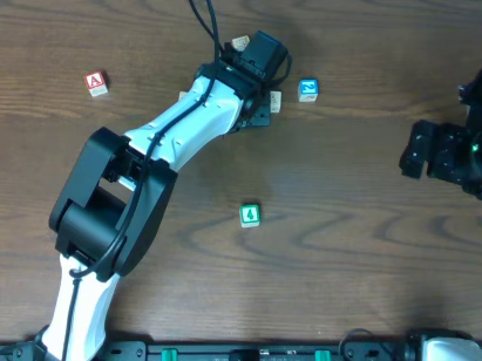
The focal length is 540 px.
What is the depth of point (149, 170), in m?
0.504
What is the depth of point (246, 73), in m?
0.731
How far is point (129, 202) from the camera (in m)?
0.506
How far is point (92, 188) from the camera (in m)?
0.515
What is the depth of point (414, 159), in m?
0.621
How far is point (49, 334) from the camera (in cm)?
65.3
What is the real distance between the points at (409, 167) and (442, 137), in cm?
4.9
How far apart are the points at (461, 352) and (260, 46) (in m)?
0.451
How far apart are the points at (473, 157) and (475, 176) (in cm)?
2.4
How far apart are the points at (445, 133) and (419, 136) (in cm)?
2.9
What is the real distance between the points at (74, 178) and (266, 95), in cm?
41.0
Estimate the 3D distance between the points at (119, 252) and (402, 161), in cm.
37.4
